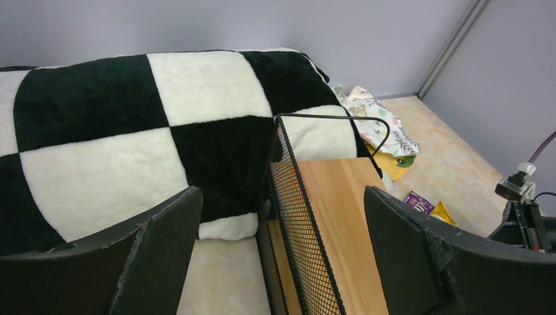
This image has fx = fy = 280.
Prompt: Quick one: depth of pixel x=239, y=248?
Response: 45.6 cm

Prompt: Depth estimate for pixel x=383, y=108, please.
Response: 78.1 cm

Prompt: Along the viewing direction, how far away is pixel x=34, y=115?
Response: 31.5 cm

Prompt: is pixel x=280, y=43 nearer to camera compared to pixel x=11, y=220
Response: no

